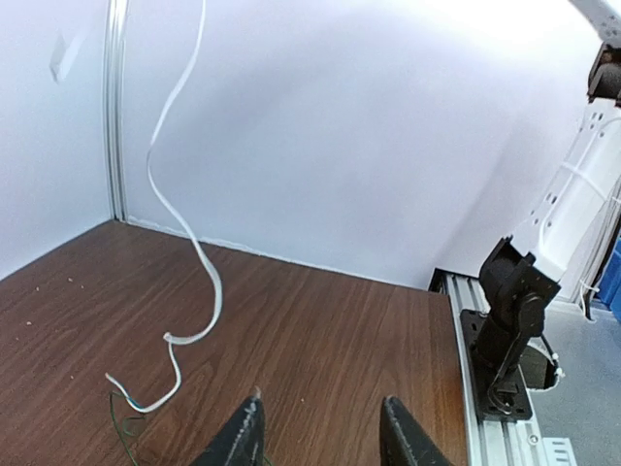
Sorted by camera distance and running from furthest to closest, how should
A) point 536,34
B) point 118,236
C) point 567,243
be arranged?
1. point 118,236
2. point 536,34
3. point 567,243

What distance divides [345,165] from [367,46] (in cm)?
20.2

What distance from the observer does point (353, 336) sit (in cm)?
39.6

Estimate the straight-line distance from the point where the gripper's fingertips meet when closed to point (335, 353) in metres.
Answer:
0.28

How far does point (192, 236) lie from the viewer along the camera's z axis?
645mm

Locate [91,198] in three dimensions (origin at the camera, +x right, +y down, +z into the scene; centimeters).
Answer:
(-49.9, -9.8, 59.5)

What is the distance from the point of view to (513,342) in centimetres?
31.1

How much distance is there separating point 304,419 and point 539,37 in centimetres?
61.7

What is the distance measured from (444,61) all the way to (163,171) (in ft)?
1.86

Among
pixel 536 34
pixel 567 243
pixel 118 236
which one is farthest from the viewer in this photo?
pixel 118 236

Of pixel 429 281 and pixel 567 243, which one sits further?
pixel 429 281

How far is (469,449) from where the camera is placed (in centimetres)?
24.8

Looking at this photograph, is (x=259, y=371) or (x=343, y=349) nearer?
(x=259, y=371)

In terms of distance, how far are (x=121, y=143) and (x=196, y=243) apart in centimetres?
31.5

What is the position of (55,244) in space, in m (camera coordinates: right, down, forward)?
(-0.531, 0.002, 0.514)

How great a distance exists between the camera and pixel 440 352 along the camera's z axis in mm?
377

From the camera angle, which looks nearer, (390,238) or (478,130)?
(478,130)

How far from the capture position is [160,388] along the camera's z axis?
0.28m

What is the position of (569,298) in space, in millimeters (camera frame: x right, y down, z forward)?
(483, 106, 498)

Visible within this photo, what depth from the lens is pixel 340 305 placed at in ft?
1.48

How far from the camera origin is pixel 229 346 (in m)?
0.35

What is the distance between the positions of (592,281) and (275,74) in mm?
687

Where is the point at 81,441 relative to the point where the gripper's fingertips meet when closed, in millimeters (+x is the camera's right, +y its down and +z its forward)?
(-215, 125, 109)

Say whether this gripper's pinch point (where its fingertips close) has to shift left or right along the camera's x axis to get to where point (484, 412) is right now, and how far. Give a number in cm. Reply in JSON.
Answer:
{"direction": "right", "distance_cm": 17.1}

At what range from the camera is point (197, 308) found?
40.9cm

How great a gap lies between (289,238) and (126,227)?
1.128 feet

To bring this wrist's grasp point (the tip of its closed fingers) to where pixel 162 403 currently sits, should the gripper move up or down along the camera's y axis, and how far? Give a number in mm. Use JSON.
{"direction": "down", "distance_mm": 102}
